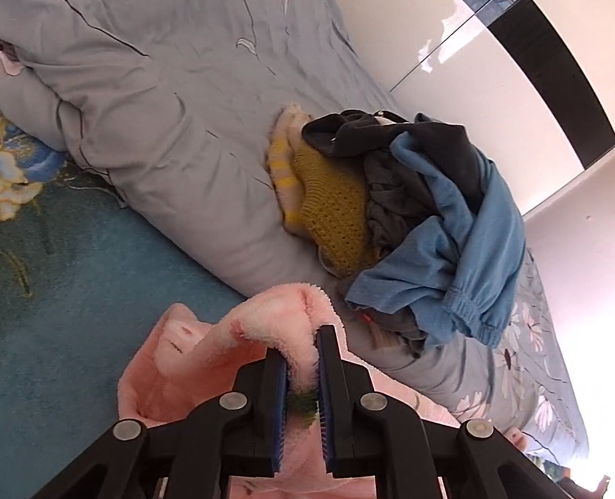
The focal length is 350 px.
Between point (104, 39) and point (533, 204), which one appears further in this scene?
point (533, 204)

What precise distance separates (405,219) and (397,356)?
0.195 meters

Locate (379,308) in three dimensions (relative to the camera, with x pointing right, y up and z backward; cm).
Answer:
(7.9, -6.4, -36.8)

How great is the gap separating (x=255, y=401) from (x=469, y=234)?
35.6 centimetres

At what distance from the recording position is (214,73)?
564 millimetres

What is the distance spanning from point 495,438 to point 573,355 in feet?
9.581

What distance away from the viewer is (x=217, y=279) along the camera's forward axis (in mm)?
397

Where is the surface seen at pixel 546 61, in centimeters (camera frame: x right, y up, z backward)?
(114.9, 88.2, -116.7)

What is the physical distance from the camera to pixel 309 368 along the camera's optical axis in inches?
3.88

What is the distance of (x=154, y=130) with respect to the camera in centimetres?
33.2

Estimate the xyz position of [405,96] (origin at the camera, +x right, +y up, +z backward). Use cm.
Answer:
(47.3, 73.0, -148.7)

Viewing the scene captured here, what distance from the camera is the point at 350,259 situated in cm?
43.7

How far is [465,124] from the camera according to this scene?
4.930 ft

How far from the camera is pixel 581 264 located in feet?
7.486

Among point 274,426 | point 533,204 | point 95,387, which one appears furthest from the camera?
point 533,204

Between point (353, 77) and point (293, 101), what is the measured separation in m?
0.466

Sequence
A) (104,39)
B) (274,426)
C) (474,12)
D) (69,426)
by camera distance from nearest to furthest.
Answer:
(274,426), (69,426), (104,39), (474,12)

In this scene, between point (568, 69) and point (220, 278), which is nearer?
point (220, 278)

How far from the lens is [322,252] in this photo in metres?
0.448

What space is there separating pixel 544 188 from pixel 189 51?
1.884 m

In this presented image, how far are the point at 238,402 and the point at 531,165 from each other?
1.963 meters

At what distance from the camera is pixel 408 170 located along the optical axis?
0.410 meters
